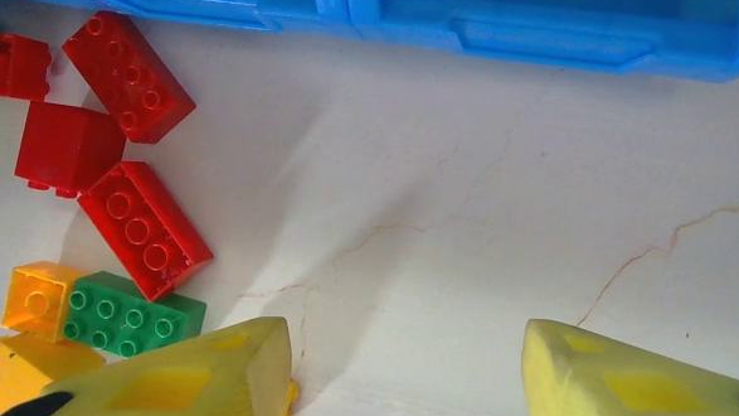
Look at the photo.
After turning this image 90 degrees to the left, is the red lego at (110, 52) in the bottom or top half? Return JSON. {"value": "bottom"}
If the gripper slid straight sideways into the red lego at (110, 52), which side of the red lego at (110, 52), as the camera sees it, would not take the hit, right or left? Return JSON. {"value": "left"}
